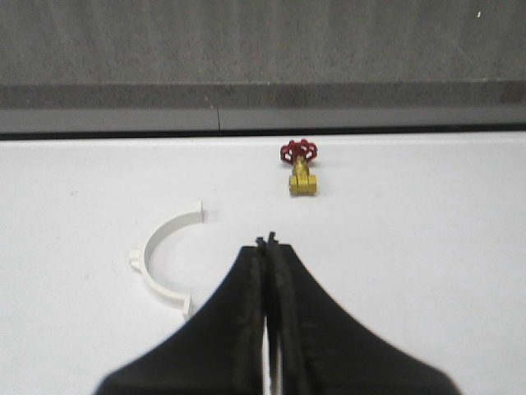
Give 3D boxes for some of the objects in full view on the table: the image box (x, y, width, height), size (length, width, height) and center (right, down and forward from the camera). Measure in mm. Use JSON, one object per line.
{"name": "white curved plastic part", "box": [129, 202, 74, 118], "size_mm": [136, 72, 17], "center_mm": [-109, 65, 448]}
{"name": "brass valve", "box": [281, 139, 36, 57], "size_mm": [70, 45, 37], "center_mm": [48, -38, 534]}

